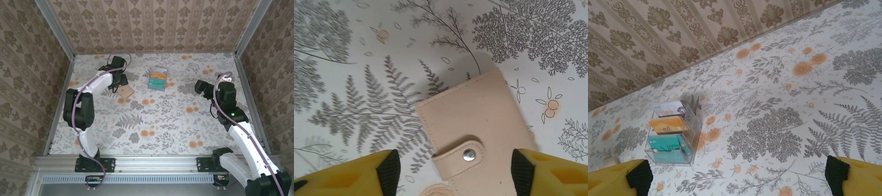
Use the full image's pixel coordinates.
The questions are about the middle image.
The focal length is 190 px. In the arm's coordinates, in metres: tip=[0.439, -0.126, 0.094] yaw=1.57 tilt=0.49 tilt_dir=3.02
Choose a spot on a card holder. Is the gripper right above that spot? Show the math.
Card holder: at (479, 122)
Where the gripper would land: (450, 134)
Error right in the picture ≈ 0.022 m
Error up in the picture ≈ 0.009 m
Picture right, in the arm's axes = (cos(yaw), sin(yaw)) = (cos(1.57), sin(1.57)) = (0.001, 1.000)
Picture up, in the arm's axes = (-sin(yaw), cos(yaw)) = (-1.000, 0.001)
Move = error right · picture right + error up · picture up = 0.022 · (0.001, 1.000) + 0.009 · (-1.000, 0.001) = (-0.009, 0.022) m
Target = tip + move = (0.439, -0.126) + (-0.009, 0.022) = (0.430, -0.104) m
Length of the move = √((-0.009)² + 0.022²) = 0.024 m
Lined up (within 0.02 m)? 0.024 ≥ 0.02, so no
